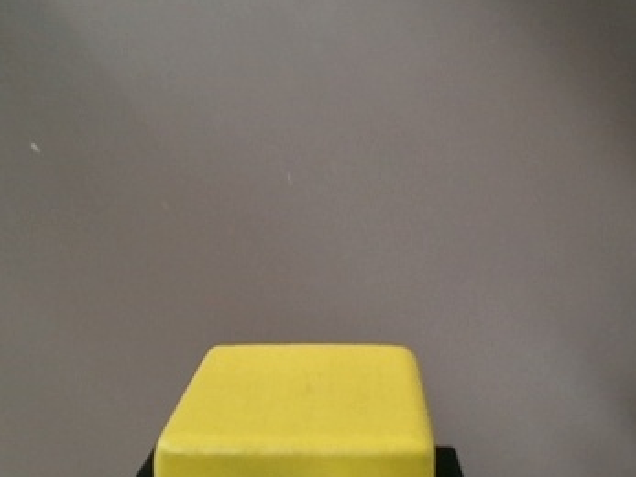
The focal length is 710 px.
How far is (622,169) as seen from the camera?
0.52m

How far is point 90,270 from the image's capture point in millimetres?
548

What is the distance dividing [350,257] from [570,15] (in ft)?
0.79

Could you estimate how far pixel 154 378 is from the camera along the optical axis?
0.56 m

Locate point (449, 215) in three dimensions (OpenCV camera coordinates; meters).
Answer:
(0.100, -0.018, 0.530)

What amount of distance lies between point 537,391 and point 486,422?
0.05 metres

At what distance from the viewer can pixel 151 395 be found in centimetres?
56.0

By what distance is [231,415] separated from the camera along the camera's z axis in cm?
13.6

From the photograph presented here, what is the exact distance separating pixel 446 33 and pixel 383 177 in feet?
0.37

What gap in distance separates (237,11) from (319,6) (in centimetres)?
6.0

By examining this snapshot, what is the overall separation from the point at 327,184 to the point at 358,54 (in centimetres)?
9.8

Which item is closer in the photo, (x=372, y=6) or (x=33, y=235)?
(x=372, y=6)

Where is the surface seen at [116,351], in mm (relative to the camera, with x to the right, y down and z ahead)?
(-154, 86, 556)

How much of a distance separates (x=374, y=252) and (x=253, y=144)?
121 mm

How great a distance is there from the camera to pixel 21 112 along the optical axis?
53.4 cm

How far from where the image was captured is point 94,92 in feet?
1.74

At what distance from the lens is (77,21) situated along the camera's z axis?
52.2 cm

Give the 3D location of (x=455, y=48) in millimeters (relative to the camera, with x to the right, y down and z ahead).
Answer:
(101, -139, 512)

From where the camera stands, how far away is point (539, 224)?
1.731 feet
